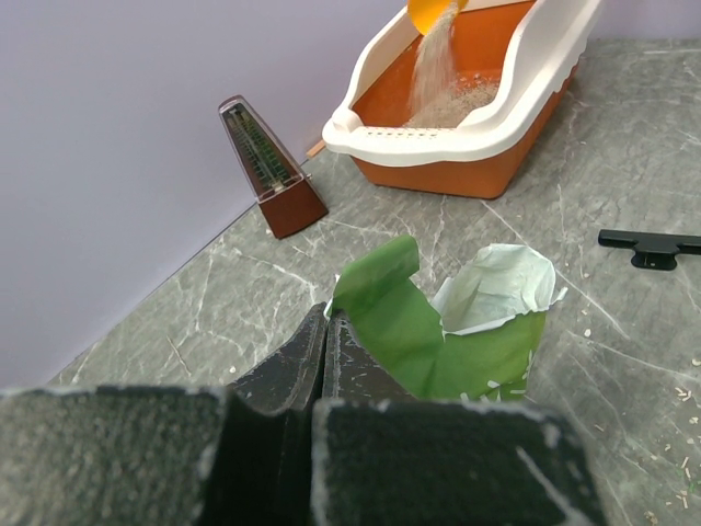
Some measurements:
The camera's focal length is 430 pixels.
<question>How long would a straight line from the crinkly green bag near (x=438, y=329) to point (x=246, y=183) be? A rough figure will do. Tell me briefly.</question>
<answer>~65 centimetres</answer>
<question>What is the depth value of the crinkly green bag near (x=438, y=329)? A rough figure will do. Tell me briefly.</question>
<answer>It's roughly 20 centimetres from the lens.</answer>
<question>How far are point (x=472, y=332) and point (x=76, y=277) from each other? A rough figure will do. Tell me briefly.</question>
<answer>About 66 centimetres, straight-line.</answer>
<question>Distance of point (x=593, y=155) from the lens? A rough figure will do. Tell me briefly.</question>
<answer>The depth is 54 centimetres.</answer>
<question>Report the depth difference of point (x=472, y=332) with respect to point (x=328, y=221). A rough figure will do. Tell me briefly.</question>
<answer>Approximately -45 centimetres.</answer>
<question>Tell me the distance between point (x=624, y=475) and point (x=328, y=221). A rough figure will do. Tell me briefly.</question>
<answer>The distance is about 48 centimetres.</answer>
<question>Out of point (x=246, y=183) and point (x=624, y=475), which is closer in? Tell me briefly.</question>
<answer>Going with point (x=624, y=475).</answer>
